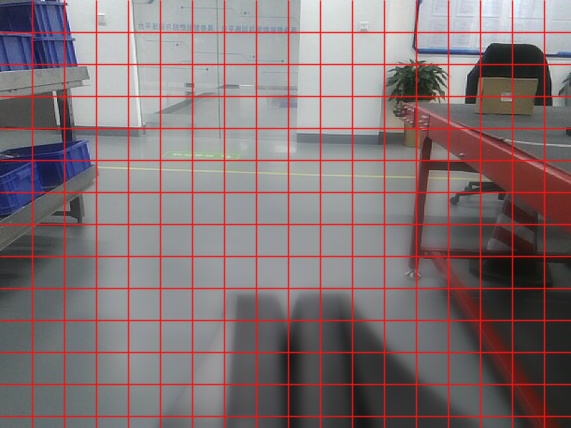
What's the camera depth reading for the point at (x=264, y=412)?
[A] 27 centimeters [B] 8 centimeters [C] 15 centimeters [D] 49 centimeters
[B]
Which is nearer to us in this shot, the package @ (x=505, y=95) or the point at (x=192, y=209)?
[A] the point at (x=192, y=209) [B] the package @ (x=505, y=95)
[B]
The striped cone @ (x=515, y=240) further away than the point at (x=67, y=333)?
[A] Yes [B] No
[A]
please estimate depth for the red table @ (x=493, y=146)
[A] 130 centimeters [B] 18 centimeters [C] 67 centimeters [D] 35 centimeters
[A]
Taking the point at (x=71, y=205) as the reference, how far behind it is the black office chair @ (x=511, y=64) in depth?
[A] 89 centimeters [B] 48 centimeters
[B]
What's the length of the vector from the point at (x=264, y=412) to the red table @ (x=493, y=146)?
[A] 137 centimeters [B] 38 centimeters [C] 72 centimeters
[A]
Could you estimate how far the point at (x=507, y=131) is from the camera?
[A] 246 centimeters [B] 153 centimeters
[B]
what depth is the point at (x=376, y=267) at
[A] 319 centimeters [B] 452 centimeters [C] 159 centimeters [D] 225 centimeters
[D]
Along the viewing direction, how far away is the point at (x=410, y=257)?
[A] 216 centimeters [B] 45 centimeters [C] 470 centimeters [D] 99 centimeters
[A]
